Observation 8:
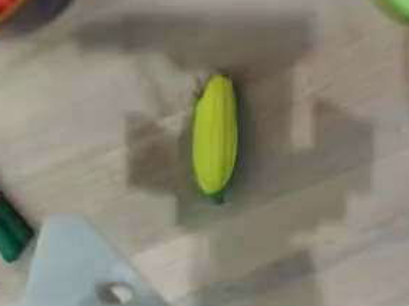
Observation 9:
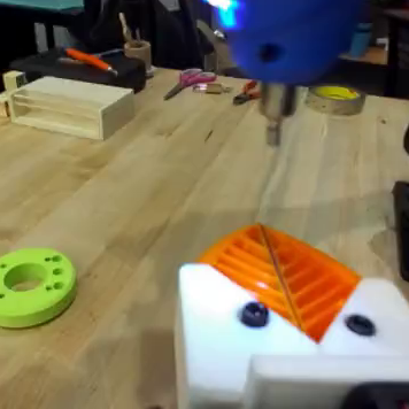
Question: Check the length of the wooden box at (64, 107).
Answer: Around 214 mm long.

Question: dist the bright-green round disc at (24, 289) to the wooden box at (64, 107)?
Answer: Just about 385 mm.

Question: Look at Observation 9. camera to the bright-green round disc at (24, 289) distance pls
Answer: The camera is 388 mm from the bright-green round disc at (24, 289).

